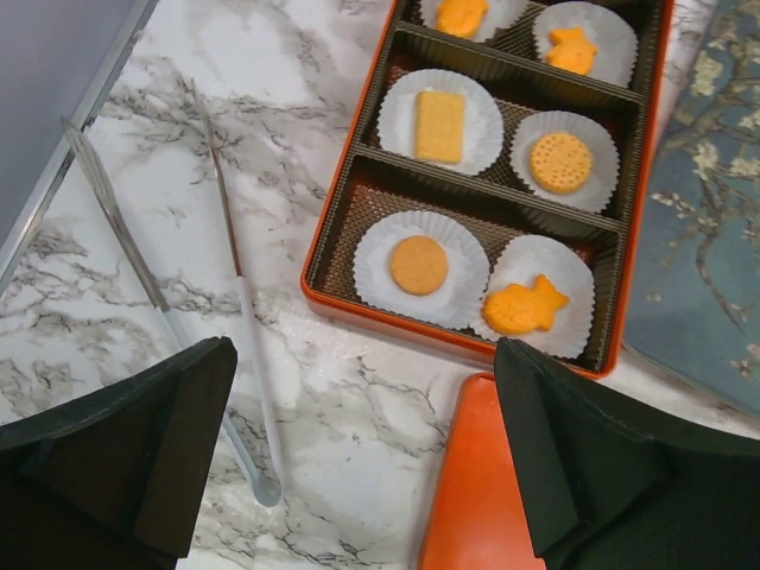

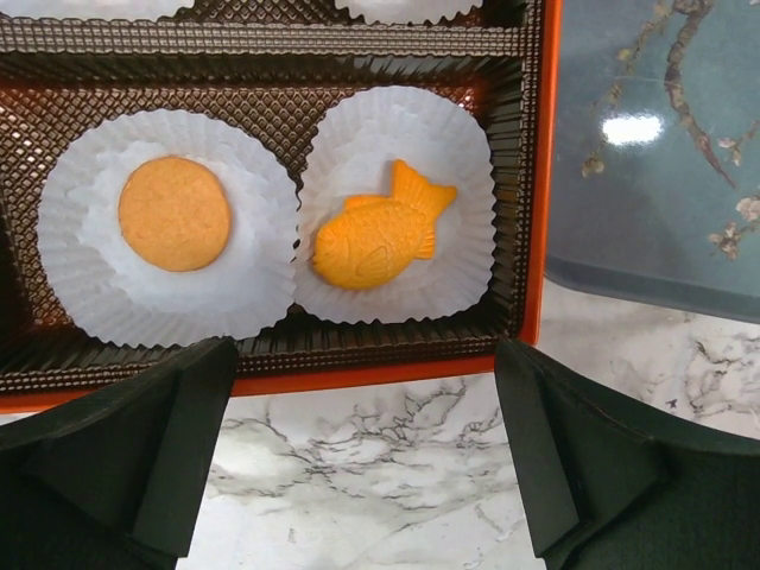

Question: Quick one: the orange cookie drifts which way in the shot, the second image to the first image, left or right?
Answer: Right.

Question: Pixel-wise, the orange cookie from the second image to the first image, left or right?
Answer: Right.

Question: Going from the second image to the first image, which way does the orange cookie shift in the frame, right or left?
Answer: Right.

